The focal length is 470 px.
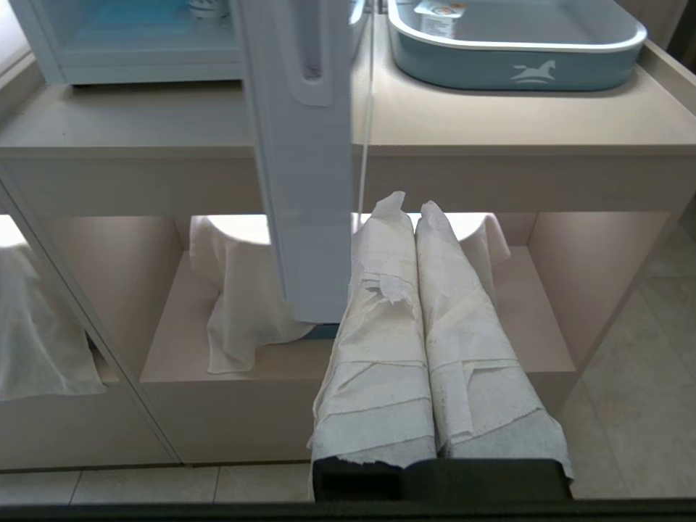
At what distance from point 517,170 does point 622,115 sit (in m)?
0.161

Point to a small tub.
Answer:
(438,17)

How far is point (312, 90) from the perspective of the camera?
207mm

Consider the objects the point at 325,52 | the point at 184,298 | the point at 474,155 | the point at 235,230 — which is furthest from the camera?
the point at 184,298

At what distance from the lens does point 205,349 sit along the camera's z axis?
0.929 metres

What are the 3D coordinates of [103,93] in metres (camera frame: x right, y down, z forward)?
(-0.304, -0.209, 0.600)

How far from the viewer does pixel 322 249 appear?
0.273m

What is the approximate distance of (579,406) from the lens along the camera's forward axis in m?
1.252

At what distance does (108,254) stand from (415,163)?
0.540m

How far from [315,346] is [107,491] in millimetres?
656

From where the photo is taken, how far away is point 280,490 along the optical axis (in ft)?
3.630

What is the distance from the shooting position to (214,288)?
102.8 cm

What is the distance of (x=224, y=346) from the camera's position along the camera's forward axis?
2.915ft

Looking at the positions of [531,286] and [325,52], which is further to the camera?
[531,286]

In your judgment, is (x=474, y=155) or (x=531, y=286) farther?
(x=531, y=286)

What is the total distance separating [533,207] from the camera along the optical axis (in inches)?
23.02

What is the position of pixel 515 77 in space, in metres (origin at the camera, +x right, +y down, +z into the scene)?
(0.216, -0.237, 0.599)

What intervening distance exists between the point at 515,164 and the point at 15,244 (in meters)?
0.801

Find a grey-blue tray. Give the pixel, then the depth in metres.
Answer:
(522, 69), 0.592 metres
